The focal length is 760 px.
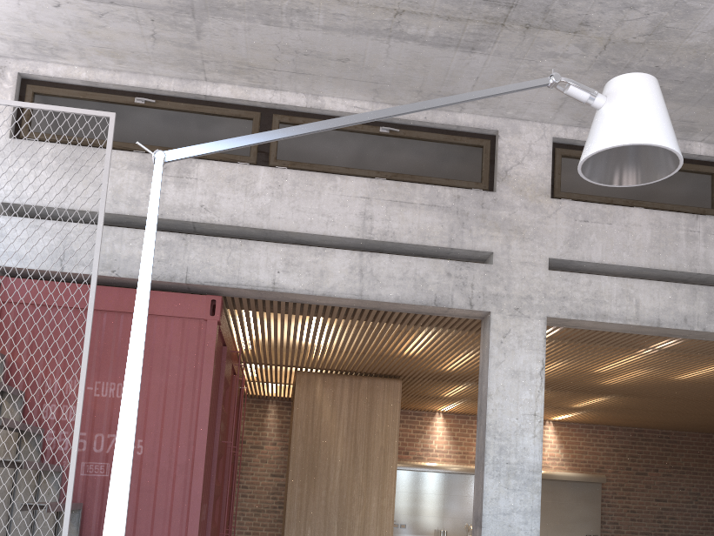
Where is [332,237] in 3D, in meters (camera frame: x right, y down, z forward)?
(-0.22, -0.27, 7.01)

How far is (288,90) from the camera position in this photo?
7.30 metres

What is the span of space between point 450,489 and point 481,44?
9350mm

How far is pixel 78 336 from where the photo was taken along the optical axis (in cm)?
661

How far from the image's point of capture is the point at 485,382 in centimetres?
681

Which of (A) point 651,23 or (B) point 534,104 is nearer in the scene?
(A) point 651,23

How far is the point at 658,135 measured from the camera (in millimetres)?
3315

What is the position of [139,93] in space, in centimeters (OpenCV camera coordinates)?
(-195, -153, 727)

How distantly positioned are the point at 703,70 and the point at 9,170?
5866 millimetres

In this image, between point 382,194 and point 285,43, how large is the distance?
149 cm

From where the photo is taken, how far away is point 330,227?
6995 millimetres

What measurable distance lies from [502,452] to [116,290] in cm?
366

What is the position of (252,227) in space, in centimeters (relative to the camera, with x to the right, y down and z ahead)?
(-92, -34, 692)

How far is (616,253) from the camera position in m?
7.21

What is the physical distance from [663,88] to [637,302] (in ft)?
6.07

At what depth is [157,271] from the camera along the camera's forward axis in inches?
265

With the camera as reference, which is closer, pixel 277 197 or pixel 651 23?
pixel 651 23

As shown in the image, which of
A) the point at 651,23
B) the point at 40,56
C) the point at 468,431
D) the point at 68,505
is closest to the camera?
the point at 68,505

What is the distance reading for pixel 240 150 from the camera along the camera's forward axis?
7228mm

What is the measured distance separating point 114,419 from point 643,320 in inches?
191

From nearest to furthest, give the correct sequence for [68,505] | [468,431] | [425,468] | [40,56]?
[68,505] → [40,56] → [425,468] → [468,431]

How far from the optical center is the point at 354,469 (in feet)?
33.4

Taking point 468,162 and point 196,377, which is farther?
point 468,162
